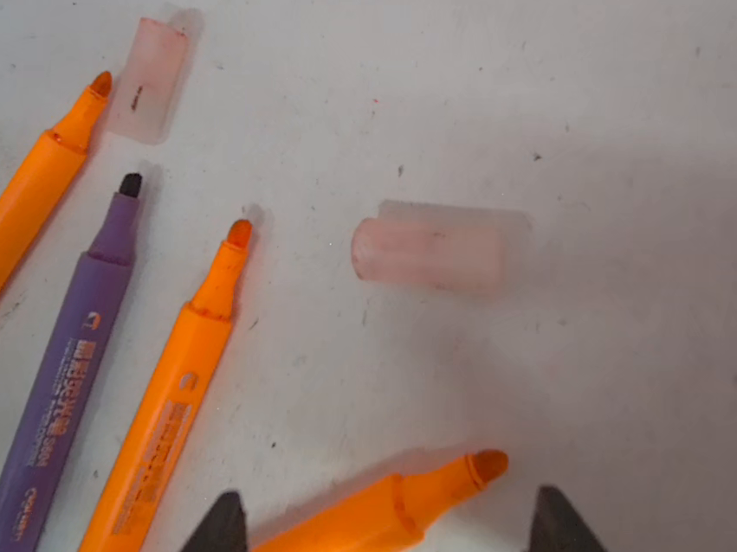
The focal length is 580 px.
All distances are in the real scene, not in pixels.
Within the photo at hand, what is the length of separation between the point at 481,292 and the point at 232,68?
102 millimetres

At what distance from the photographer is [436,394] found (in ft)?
0.489

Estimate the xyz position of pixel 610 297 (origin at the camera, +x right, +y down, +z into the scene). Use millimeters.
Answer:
(56, 4, 135)

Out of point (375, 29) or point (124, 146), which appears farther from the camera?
point (124, 146)

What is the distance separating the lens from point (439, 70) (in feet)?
0.501

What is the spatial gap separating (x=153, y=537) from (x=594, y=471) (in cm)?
12.2

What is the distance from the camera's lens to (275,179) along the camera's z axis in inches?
6.68

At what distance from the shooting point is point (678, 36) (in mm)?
131

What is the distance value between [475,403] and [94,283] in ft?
0.378

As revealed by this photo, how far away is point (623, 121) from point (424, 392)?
0.079m

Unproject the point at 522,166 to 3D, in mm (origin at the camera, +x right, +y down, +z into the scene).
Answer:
(39, -26, 143)

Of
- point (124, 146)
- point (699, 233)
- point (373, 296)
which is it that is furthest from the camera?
point (124, 146)

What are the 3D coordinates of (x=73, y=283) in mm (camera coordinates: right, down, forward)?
(-88, 1, 177)

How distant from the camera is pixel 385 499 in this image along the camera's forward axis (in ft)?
0.461

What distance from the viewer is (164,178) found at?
185 millimetres

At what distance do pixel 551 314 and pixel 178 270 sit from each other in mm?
110

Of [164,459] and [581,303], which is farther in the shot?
[164,459]

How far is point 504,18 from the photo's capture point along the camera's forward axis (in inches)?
5.77

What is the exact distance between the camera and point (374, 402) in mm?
155

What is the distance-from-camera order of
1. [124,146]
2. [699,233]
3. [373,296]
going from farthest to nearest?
[124,146] → [373,296] → [699,233]

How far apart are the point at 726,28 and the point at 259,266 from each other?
13.2 centimetres

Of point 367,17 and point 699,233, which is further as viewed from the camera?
point 367,17

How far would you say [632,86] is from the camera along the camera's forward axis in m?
0.134
